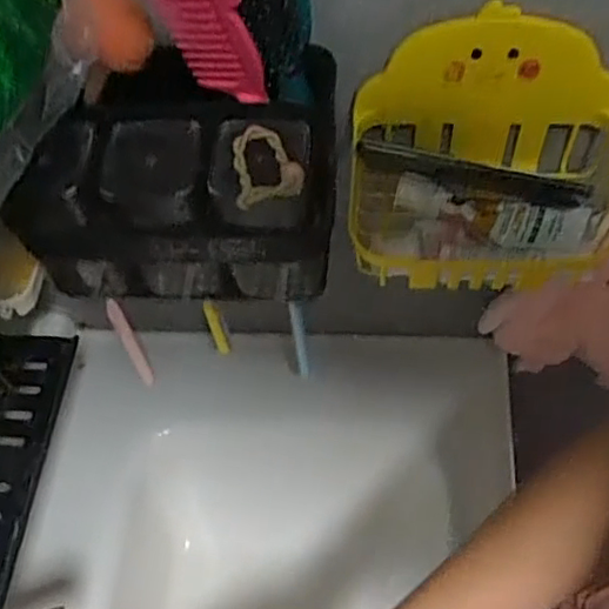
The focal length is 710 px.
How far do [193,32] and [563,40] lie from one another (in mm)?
244

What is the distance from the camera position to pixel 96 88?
0.482 meters

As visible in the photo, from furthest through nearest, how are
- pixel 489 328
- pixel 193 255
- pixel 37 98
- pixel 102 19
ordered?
1. pixel 489 328
2. pixel 193 255
3. pixel 102 19
4. pixel 37 98

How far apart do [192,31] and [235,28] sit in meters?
0.026

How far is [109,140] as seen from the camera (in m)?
0.487

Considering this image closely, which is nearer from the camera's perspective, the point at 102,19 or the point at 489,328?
the point at 102,19

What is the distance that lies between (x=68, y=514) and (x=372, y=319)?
1.232 ft

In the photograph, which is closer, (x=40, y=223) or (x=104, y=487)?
(x=40, y=223)

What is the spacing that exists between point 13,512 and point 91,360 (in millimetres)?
278

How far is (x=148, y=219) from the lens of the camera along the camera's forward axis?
1.582 feet

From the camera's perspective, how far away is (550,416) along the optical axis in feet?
2.455

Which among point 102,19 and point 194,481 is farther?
point 194,481

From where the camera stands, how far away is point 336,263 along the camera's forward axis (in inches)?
28.61

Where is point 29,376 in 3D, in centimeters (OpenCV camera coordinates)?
(-22.8, 6.3, 58.9)

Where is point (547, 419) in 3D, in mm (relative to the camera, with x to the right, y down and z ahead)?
(263, 127, 748)

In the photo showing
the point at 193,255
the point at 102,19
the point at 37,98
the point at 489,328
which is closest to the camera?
the point at 37,98

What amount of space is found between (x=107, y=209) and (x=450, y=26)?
0.836ft

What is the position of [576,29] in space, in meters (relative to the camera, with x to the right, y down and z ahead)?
(0.179, -0.175, 0.498)

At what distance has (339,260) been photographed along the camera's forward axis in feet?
2.373

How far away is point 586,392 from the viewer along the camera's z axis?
74.0 centimetres

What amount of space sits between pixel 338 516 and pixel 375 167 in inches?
15.16

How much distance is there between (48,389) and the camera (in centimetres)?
59.0

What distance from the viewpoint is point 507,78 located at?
522 millimetres
